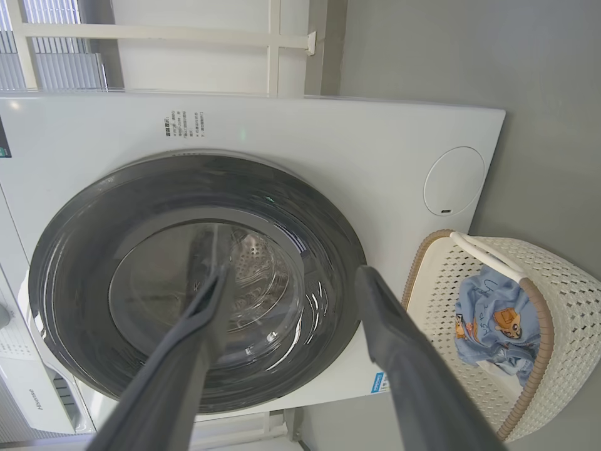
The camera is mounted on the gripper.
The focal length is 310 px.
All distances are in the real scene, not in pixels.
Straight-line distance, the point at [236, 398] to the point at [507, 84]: 26.4 inches.
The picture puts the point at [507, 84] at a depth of 18.7 inches.
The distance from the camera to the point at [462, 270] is 19.7 inches.
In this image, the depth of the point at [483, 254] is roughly 14.0 inches.
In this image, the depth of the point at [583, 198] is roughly 15.1 inches.
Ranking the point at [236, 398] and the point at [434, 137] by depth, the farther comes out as the point at [236, 398].
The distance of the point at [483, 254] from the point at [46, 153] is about 19.9 inches.
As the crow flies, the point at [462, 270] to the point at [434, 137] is 8.4 inches.
